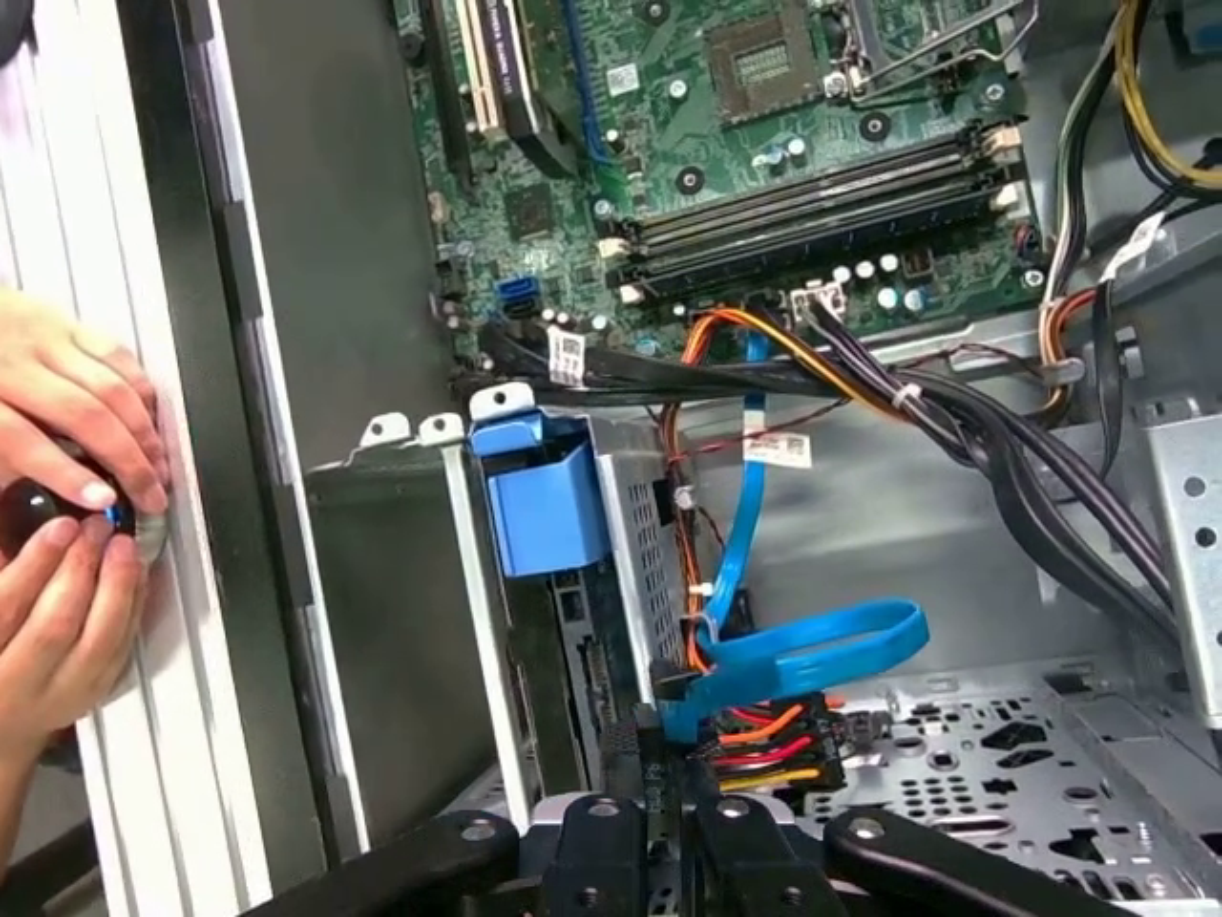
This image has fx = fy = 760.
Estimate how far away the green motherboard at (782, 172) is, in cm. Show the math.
True size ≈ 24.8 cm
Opposite edges: (426, 180), (1021, 168)
Size in pixels = √((1021 − 426)² + (180 − 168)²) = 595 px
Distance = focal length × true size / size in pixels = 760 × 24.8 / 595 = 31.7 cm
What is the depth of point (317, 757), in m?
0.194
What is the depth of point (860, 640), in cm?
18.8
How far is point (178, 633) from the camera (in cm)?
42.0
